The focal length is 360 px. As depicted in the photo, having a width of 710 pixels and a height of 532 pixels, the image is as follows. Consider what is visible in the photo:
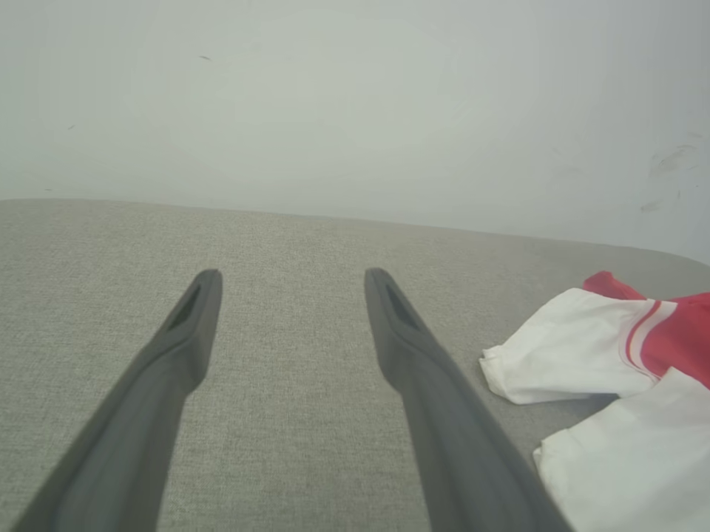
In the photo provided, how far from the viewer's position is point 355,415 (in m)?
0.228

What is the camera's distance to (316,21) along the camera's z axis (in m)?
0.485

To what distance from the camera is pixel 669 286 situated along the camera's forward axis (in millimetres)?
483

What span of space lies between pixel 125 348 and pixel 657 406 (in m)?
0.341

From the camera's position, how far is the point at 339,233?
431 millimetres

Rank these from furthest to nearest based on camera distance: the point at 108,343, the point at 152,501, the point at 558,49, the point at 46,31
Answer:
1. the point at 558,49
2. the point at 46,31
3. the point at 108,343
4. the point at 152,501

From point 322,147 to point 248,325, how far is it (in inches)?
15.59

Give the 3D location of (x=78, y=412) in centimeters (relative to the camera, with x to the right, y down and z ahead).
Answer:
(-15.7, 8.5, 18.6)

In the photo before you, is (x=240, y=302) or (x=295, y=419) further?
(x=240, y=302)

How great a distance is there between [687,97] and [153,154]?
0.906 metres

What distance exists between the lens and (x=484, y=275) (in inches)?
15.85

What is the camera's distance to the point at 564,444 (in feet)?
0.787

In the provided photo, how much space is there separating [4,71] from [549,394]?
754 millimetres

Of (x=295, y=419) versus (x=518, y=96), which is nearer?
(x=295, y=419)

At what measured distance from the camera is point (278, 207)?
625 millimetres

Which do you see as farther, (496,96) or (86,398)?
(496,96)

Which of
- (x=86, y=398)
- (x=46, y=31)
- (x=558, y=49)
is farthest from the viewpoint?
(x=558, y=49)

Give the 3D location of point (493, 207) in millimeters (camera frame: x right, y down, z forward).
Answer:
(253, -109, 704)

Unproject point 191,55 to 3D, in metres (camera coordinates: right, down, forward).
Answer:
(-0.231, -0.300, 0.475)

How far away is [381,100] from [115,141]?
42.2 cm

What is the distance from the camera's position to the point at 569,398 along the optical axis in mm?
278

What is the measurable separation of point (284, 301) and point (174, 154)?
0.394 m

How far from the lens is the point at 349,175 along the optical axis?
0.616m
